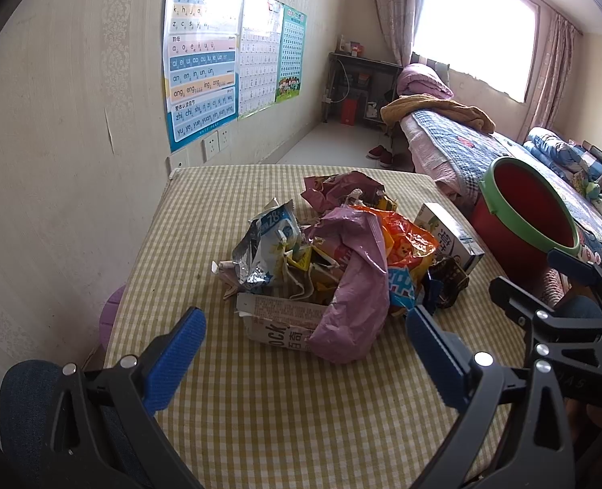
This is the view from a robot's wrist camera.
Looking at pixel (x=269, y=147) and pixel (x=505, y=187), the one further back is pixel (x=269, y=147).
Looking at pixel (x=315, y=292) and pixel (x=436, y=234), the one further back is pixel (x=436, y=234).
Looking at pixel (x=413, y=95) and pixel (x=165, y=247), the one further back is pixel (x=413, y=95).
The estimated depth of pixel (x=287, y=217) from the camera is 241 millimeters.
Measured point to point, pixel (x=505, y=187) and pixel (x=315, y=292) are 506 millimeters apart.
